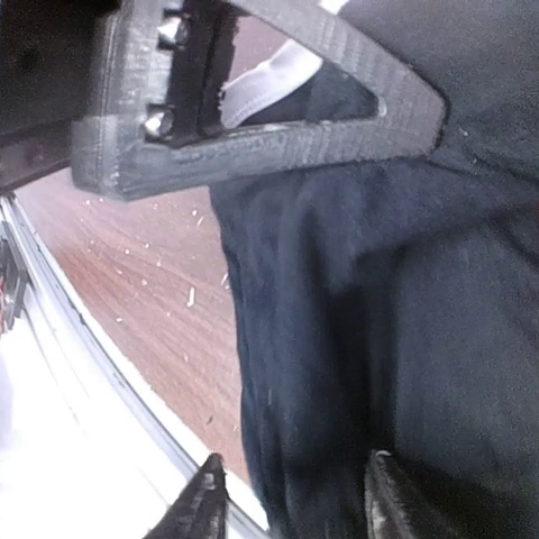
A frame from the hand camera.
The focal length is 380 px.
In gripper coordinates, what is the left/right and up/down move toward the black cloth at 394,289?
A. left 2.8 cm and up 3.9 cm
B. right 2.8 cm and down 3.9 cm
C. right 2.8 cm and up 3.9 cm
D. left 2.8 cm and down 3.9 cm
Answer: C.
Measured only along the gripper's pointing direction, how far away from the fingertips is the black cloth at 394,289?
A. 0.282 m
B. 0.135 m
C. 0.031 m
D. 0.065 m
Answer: C.
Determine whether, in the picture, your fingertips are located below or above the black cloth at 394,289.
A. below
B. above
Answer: A.
